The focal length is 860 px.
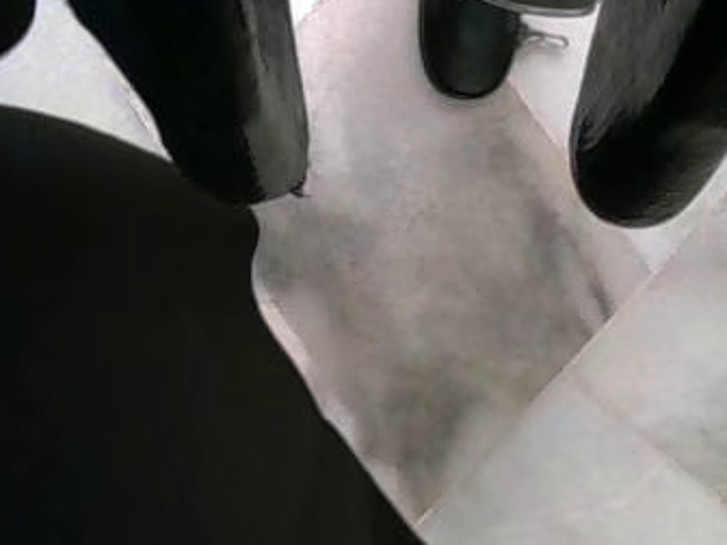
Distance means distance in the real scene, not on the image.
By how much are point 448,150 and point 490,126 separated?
0.112ft

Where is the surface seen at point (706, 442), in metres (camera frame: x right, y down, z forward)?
(0.259, 0.128, 0.642)

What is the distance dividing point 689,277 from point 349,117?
276 mm

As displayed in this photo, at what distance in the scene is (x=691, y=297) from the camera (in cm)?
63.2

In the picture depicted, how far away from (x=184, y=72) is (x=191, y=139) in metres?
0.012

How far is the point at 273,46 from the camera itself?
0.277ft

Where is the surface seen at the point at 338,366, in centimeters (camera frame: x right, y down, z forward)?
(-1.7, 6.8, 63.9)

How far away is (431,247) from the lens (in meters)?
0.630

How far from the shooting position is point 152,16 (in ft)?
0.221

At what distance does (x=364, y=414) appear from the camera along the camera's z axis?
2.104 ft

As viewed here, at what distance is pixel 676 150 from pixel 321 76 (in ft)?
1.826

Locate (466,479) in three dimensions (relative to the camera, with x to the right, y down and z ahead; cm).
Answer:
(7.7, 15.3, 64.5)

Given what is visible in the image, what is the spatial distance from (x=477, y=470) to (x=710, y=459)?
0.585 ft

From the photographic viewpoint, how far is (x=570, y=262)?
631mm

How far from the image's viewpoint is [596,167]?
3.66 inches

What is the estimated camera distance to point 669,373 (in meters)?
0.638

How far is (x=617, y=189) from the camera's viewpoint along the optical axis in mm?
92

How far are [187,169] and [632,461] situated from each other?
2.007 ft
